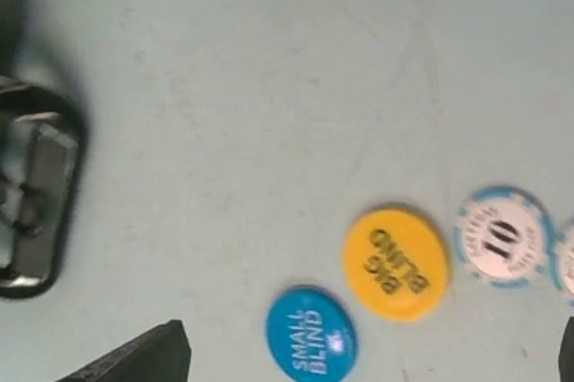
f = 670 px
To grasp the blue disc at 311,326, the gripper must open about 2.0in.
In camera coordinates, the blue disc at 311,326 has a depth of 12.6in.
